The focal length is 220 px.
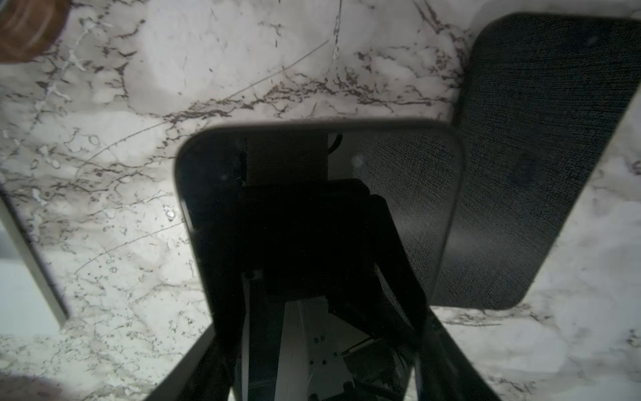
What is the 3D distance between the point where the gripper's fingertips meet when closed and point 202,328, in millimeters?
115

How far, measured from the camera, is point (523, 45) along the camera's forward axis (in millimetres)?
95

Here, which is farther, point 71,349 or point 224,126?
point 71,349

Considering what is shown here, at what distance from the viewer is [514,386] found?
0.596 ft

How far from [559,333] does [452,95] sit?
0.185 metres

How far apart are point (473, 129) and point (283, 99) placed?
0.304ft

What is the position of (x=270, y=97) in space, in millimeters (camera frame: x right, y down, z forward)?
(-20, -43, 109)

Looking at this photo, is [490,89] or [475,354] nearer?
[490,89]

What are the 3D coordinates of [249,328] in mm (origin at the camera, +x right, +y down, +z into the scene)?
(-23, 47, 82)

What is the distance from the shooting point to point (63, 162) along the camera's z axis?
0.123 metres

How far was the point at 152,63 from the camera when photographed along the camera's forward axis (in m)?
0.105

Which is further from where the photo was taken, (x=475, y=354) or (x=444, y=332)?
(x=475, y=354)

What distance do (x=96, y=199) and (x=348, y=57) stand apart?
158 millimetres

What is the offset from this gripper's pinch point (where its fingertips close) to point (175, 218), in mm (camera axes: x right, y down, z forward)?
(-80, -36, 39)

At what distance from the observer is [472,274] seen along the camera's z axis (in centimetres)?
13.7

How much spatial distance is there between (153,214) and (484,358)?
0.830ft

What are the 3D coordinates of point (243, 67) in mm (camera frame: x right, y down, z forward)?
(-32, -55, 105)

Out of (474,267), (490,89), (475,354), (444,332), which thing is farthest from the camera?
(475,354)

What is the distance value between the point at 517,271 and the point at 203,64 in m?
0.204

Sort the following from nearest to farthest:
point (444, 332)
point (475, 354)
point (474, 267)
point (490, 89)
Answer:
point (444, 332) < point (490, 89) < point (474, 267) < point (475, 354)

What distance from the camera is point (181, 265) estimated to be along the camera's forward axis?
0.478 ft

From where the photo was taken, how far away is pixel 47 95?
0.364ft

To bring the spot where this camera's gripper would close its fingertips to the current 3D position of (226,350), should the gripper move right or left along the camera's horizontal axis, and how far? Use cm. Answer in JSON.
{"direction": "left", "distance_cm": 2.9}

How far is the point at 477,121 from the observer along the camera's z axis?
0.106 m

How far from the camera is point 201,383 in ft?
0.217

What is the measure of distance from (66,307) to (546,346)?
1.155 ft

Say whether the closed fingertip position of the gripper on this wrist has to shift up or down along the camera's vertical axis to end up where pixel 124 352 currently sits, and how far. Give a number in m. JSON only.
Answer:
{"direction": "down", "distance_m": 0.068}
